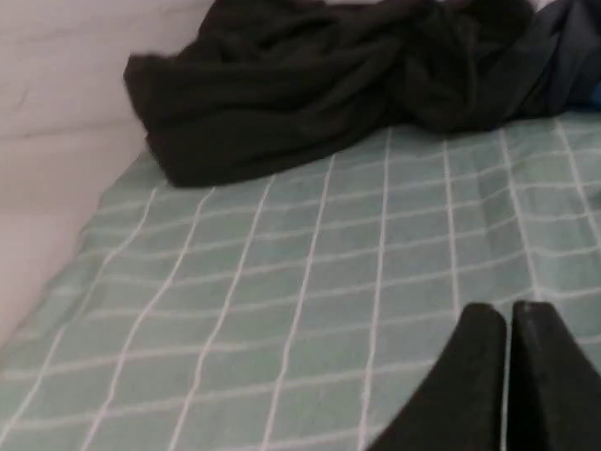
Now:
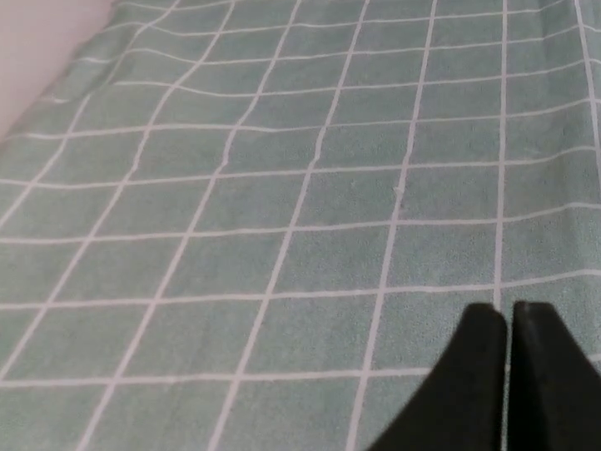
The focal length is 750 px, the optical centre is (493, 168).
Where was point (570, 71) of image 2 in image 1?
[514, 261]
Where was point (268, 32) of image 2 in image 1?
[231, 246]
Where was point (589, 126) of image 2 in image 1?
hidden
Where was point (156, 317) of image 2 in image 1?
out of view
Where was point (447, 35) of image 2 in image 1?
[398, 234]
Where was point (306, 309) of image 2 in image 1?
out of view
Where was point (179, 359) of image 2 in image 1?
out of view
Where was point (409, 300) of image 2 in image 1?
out of view
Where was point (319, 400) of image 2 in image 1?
out of view
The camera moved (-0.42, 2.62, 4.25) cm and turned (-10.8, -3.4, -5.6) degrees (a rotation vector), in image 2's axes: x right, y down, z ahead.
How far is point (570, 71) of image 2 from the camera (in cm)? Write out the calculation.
Same point in image 1: (514, 261)
Lens distortion: small
With the camera's turn undone = (514, 261) rotated by (10.8, 3.4, 5.6) degrees = (556, 123)
Shift in y = 123 − 71 = 52 px
Pixels from centre = 123 − 168 = -45 px
Depth = (focal length × move down − pixels from centre × move ahead) ÷ shift = (750 × 2.62 − (-45) × 4.25) ÷ 52 = (1965 − (-191.25)) ÷ 52 = 2156.25 ÷ 52 = 41.5 cm
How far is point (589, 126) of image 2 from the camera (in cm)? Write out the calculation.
Same point in image 1: hidden, so can't triangulate
Depth ≈ 37.5 cm
